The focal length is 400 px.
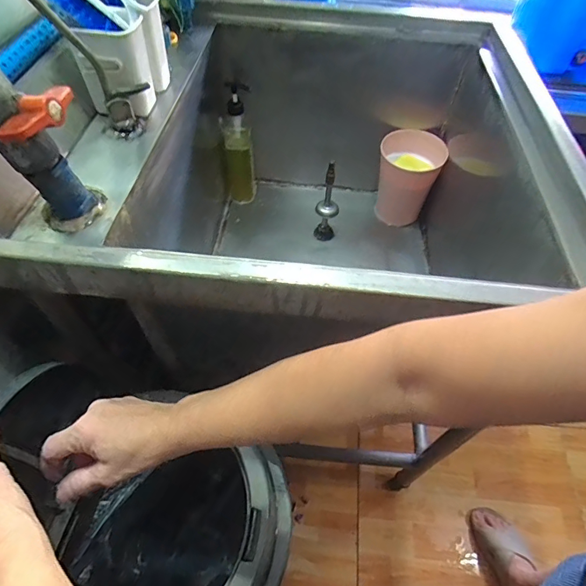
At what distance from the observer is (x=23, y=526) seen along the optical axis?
0.265 m

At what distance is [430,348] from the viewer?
0.897ft

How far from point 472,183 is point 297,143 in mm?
497

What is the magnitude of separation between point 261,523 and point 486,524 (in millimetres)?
827

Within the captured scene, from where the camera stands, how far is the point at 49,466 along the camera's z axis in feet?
1.196

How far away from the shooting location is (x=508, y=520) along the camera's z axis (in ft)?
3.616

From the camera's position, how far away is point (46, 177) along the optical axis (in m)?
0.405

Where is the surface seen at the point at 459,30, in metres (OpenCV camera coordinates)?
(0.339, -0.533, 0.801)

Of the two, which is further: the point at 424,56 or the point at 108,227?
the point at 424,56

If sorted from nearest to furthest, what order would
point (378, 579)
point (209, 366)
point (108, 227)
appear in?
point (108, 227) < point (209, 366) < point (378, 579)

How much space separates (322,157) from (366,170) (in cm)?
13.9

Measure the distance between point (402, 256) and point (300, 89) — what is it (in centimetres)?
48.6

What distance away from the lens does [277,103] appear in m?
1.016

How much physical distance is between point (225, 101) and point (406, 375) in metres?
0.812

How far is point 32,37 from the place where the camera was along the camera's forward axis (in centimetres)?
51.2

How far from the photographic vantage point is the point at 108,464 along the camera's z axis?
0.347 m

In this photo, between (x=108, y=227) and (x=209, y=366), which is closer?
(x=108, y=227)

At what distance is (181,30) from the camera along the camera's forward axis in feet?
2.327

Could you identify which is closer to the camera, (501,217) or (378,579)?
(501,217)

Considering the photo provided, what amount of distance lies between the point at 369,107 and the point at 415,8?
1.101 metres

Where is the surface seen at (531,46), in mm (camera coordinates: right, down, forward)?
(921, -951, 1516)

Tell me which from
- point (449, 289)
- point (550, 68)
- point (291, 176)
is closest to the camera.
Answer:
point (449, 289)

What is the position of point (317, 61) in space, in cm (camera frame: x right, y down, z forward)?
(5.6, -52.8, 90.3)
